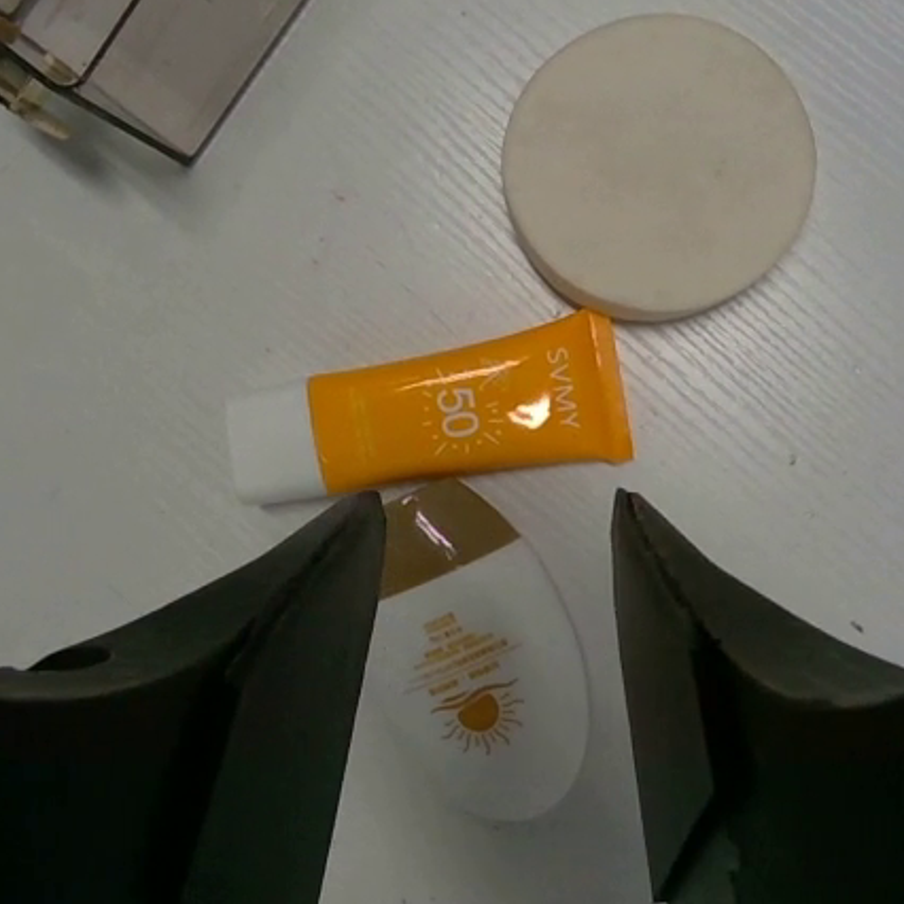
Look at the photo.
Operator: After a horizontal flip of the picture, would the white cap seen at (272, 455) sit further to the left or right than the orange sunscreen tube?
Options: right | left
Robot: right
Operator: If the orange sunscreen tube is tapped gently on its left side as the camera sees it, so it shifts a bit, are the white cap seen at (272, 455) and the orange sunscreen tube further apart or closer together afterwards?
Options: closer together | further apart
Robot: further apart
